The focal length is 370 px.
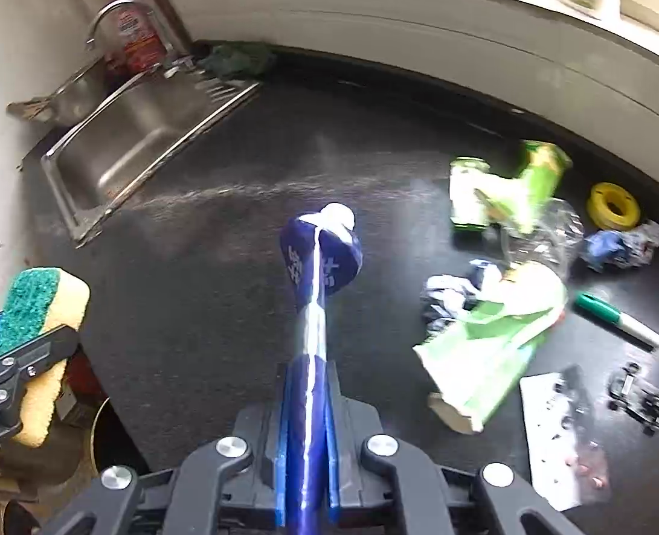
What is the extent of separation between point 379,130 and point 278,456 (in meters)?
0.429

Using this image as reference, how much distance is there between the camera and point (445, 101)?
1.369ft

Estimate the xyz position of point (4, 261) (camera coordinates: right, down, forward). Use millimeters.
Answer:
(-1079, -35, 883)

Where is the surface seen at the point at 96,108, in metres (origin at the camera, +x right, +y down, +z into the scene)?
(-0.590, -0.420, 0.752)

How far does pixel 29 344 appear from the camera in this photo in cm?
13.9

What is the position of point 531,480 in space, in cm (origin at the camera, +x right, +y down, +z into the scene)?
(15.4, 15.6, 21.3)

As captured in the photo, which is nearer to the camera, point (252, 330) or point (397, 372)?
point (397, 372)

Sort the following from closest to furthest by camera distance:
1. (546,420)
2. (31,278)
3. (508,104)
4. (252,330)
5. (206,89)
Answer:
(31,278) < (546,420) < (252,330) < (508,104) < (206,89)

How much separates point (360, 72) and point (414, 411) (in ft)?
1.465

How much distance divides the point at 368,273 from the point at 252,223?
0.481 feet

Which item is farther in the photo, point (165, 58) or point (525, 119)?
point (165, 58)

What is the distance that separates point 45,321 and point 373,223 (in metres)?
0.295

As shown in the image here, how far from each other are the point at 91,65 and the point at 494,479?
3.321 feet

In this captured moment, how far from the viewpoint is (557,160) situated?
319mm

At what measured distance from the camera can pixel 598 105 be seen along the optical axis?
27.6 centimetres

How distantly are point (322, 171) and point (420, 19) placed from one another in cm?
22.5

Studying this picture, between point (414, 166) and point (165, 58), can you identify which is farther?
point (165, 58)

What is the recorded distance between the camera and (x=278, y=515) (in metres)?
0.061

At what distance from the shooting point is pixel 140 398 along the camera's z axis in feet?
1.033

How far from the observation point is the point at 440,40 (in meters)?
0.364

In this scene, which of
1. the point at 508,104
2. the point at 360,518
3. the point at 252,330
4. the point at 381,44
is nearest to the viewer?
the point at 360,518

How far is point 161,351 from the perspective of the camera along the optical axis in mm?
338

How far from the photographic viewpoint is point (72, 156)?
0.725 m
